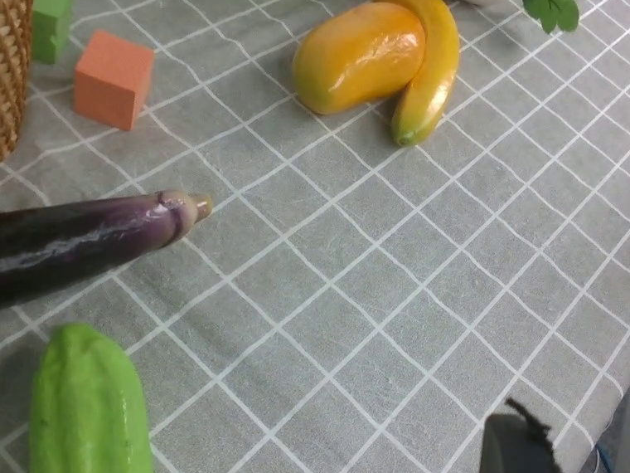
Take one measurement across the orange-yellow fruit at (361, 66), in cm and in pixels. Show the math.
True size: about 6.0 cm
Edge pixels: (344, 12), (372, 100)
Size in pixels = sqrt((372 - 344)^2 + (100 - 12)^2) = 92 px
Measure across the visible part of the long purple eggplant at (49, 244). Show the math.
True size: about 3.9 cm
Edge pixels: (43, 208), (58, 289)
Size in pixels = sqrt((58 - 43)^2 + (289 - 208)^2) = 82 px
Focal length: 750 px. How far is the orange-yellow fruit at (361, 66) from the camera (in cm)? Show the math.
Distance = focal length * true size / size in pixels = 750 * 6.0 / 92 = 48.9 cm
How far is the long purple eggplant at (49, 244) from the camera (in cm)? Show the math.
Distance = focal length * true size / size in pixels = 750 * 3.9 / 82 = 35.7 cm
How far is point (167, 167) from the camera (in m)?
0.44
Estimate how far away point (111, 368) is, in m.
0.32
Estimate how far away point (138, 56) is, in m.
0.43
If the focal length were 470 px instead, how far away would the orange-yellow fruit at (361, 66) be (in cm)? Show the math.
Distance = focal length * true size / size in pixels = 470 * 6.0 / 92 = 30.7 cm
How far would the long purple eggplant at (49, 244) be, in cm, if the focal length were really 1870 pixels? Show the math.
Distance = focal length * true size / size in pixels = 1870 * 3.9 / 82 = 88.9 cm
